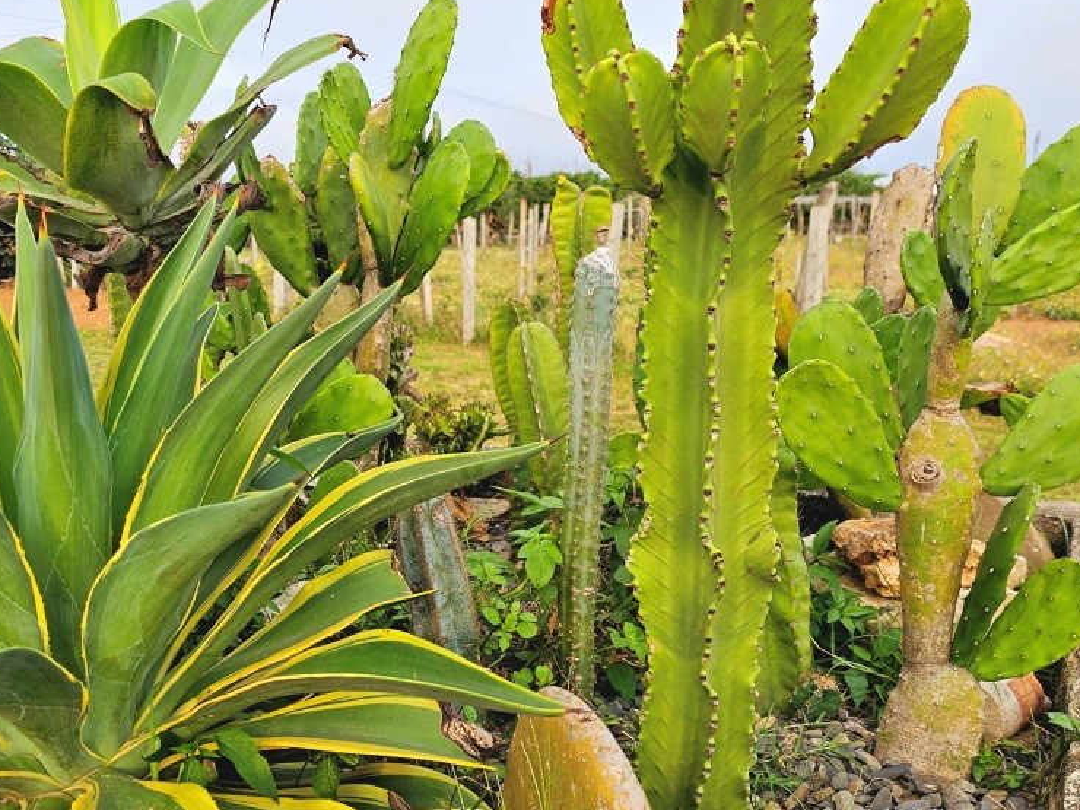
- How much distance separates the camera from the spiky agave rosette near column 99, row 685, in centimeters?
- 87.9 cm.
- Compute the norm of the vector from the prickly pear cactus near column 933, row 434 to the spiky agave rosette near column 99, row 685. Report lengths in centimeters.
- 86.9 cm.
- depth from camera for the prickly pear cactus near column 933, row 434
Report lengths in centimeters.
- 131.9 cm.
